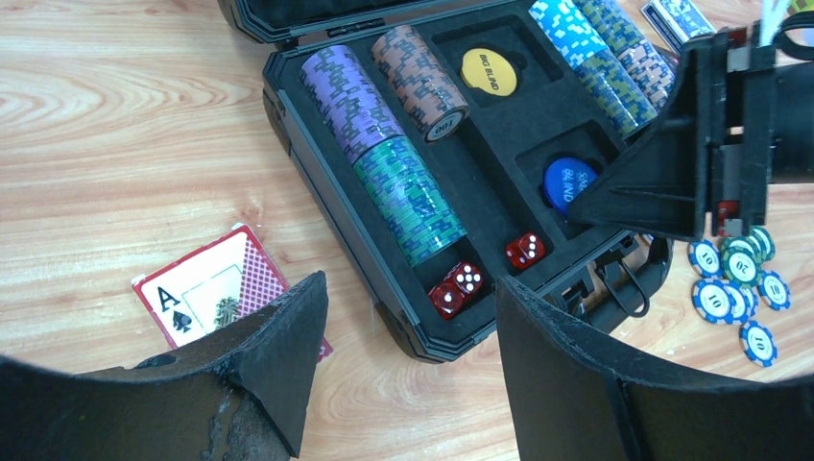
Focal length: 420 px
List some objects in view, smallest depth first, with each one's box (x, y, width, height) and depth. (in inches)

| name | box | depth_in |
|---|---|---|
| playing card | [132, 224, 157, 125] | 8.9 |
| purple poker chip | [299, 45, 106, 119] | 9.2 |
| red dice | [429, 261, 54, 59] | 9.5 |
| brown poker chip | [371, 25, 98, 117] | 10.1 |
| red dice | [506, 232, 39, 38] | 10.3 |
| yellow big blind button | [462, 48, 55, 48] | 12.8 |
| blue poker chip | [692, 279, 43, 45] | 14.0 |
| blue poker chip | [739, 320, 39, 47] | 14.1 |
| blue poker chip | [722, 280, 30, 45] | 14.3 |
| blue poker chip | [739, 286, 20, 32] | 14.8 |
| green poker chip | [722, 248, 38, 39] | 14.8 |
| blue poker chip | [757, 271, 34, 40] | 15.3 |

